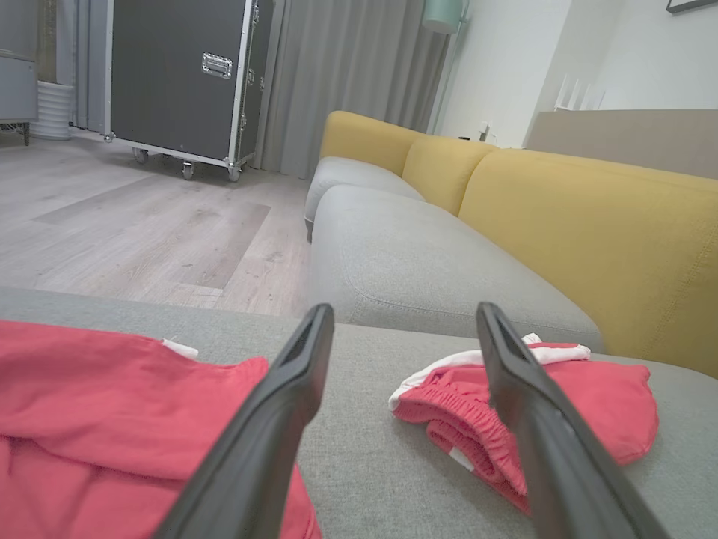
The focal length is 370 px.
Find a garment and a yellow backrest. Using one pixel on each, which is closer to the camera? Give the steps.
Garment: at (78, 418), depth ≈ 16.7 cm
Yellow backrest: at (666, 248), depth ≈ 69.8 cm
Depths: 16.7 < 69.8
Closer to the camera: garment
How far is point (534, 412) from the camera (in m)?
0.073
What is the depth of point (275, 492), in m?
0.063
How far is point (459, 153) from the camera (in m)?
1.755
